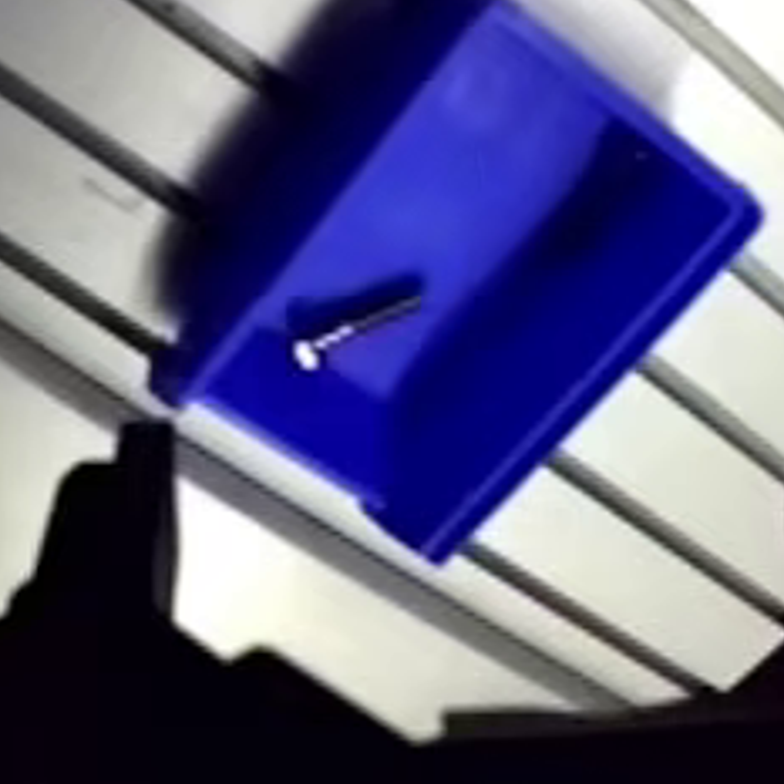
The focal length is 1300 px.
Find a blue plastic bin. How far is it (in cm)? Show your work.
Position in the image: (311, 455)
Endpoints: (273, 147), (594, 408)
Apparent span = √((594 - 273)² + (408 - 147)²) = 414 px
Physical span ≈ 13.2 cm
Distance = focal length · physical span / apparent span = 1300 · 13.2 / 414 = 41.4 cm
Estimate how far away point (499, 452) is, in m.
0.391
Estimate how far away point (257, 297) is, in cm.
35.8
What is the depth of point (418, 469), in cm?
42.5
